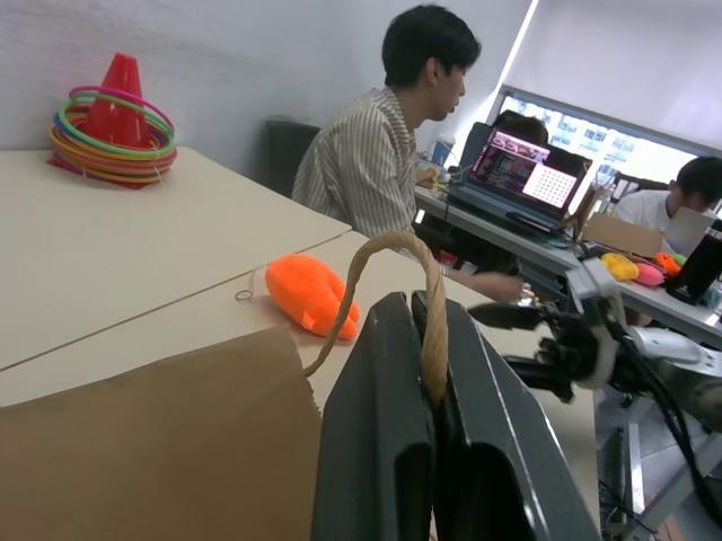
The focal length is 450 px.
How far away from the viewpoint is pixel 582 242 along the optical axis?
1.217 metres

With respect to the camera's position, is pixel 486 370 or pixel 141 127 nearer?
pixel 486 370

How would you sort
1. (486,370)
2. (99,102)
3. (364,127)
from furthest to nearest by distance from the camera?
(364,127), (99,102), (486,370)

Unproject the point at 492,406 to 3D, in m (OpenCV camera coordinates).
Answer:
(0.018, 0.018, 0.060)

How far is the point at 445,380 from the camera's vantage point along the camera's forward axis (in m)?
0.064

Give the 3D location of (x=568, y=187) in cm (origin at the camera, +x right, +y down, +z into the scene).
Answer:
(63.1, -25.9, 133.1)

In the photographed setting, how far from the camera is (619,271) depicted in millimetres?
1064

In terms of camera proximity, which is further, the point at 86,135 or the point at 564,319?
the point at 86,135

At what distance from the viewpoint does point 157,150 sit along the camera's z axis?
0.668 m

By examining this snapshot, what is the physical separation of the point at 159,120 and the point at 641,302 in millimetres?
1058

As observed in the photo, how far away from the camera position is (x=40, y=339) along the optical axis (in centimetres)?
35.0

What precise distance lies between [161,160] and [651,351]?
2.218 feet

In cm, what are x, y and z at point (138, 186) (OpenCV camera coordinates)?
(-33.1, -13.0, 66.1)

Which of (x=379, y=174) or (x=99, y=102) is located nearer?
(x=99, y=102)

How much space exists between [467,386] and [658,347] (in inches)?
15.38

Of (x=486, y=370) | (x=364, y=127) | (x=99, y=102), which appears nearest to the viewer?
(x=486, y=370)

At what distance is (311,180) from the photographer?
1.137 meters

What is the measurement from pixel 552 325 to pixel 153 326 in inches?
14.28

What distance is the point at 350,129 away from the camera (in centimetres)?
101.1

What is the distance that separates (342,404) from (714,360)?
1.483 feet

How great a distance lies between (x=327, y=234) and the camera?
74.4 centimetres

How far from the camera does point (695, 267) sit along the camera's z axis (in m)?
1.041

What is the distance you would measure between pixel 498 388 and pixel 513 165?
4.699 ft
